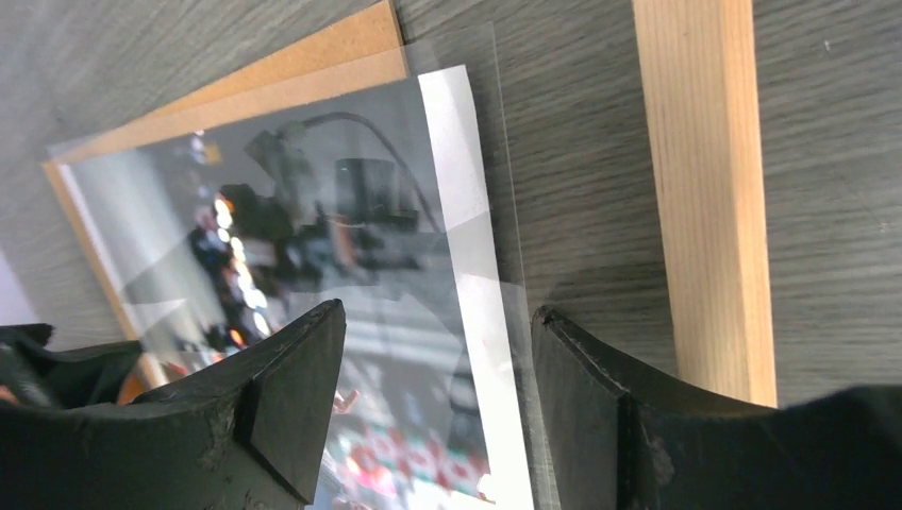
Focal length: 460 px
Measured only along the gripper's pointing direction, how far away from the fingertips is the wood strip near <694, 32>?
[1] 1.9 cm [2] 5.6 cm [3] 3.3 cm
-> [1]
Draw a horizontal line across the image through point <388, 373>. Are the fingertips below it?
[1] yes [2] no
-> [2]
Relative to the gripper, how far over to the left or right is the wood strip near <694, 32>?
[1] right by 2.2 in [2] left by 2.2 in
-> [1]
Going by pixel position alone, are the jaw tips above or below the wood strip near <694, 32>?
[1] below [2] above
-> [1]
